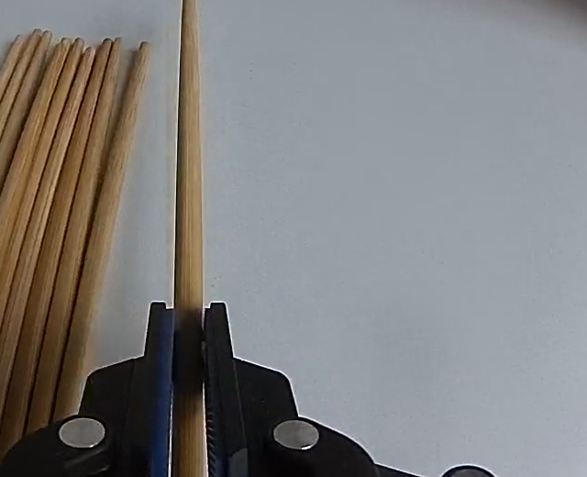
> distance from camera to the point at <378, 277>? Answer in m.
0.172 m
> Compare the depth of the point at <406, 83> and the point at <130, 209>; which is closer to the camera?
the point at <130, 209>
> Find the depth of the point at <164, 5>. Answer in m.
0.232 m
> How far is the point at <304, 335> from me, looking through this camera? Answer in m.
0.162 m
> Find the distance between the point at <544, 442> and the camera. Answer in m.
0.149 m
